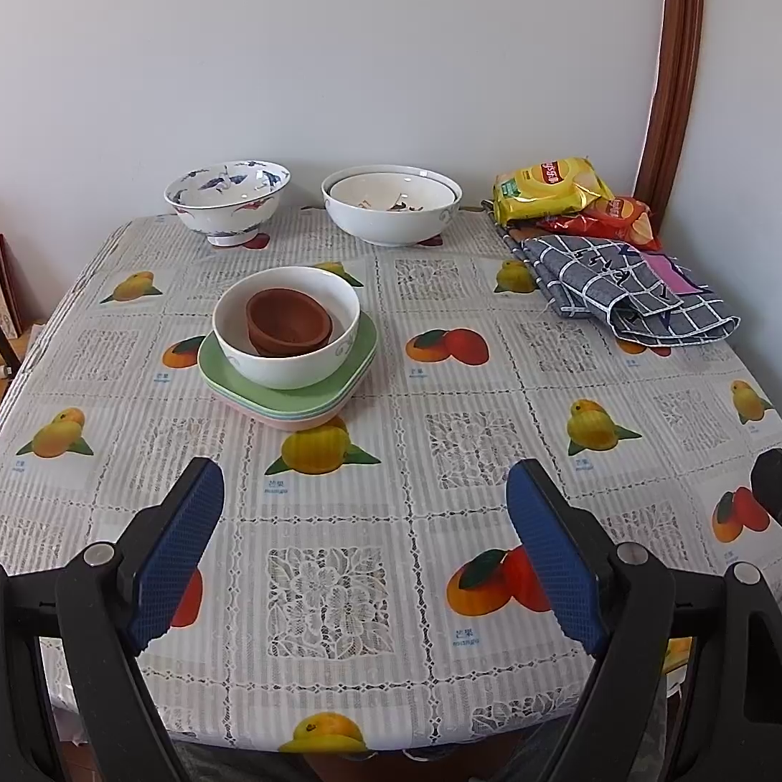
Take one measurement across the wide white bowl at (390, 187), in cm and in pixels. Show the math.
Actual size: about 17.1 cm
Edge pixels: (324, 202), (456, 209)
Apparent size = sqrt((456 - 324)^2 + (209 - 202)^2) = 132 px
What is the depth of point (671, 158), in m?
0.628
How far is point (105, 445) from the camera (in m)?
0.331
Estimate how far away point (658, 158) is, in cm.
64.8
